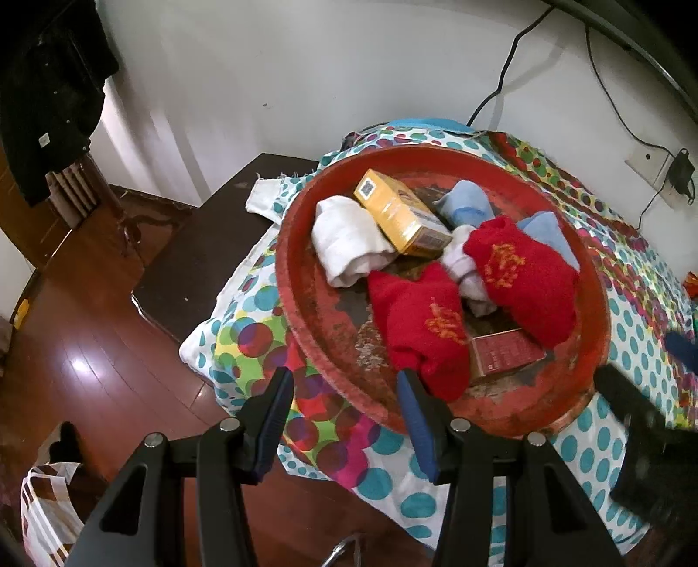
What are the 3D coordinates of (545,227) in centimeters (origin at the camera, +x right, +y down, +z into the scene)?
(19.4, -7.1, 19.7)

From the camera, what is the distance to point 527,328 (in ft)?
0.522

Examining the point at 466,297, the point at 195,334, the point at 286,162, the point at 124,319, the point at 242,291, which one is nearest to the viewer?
the point at 466,297

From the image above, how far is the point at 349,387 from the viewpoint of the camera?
145 mm

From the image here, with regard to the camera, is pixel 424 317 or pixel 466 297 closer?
pixel 424 317

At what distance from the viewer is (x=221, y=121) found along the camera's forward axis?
580 millimetres

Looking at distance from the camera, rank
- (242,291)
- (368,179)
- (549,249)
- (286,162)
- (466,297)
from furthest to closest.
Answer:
(286,162) → (242,291) → (368,179) → (466,297) → (549,249)

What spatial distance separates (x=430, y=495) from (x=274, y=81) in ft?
2.330

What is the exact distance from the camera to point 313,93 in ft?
1.403

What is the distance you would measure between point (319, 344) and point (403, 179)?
0.228 m

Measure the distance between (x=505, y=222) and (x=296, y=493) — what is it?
866 millimetres

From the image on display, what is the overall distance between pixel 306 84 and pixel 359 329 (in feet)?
1.699

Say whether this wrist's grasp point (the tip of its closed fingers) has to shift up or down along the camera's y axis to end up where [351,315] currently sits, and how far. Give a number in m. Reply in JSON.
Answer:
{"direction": "up", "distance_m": 0.023}

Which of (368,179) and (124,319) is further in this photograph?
(124,319)

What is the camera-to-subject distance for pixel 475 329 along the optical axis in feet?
0.662

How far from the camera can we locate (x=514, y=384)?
176mm

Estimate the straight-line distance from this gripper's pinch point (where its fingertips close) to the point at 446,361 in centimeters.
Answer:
5.9

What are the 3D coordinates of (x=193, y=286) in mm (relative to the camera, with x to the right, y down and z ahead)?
(-261, -25, 410)

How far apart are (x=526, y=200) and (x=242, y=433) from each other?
0.364 m

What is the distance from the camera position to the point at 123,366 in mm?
824

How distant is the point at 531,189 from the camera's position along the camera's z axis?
0.817 ft

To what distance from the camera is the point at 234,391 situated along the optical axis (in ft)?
0.829

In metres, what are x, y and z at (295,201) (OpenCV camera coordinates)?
(-0.043, -0.090, 0.226)

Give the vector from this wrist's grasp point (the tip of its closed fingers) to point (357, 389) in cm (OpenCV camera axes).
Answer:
(0.7, 1.5, 1.4)

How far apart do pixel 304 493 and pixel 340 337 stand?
742 millimetres

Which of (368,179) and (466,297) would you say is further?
(368,179)

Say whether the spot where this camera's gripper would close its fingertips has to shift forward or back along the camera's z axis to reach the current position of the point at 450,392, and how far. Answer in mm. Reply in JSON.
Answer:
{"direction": "forward", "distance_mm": 21}
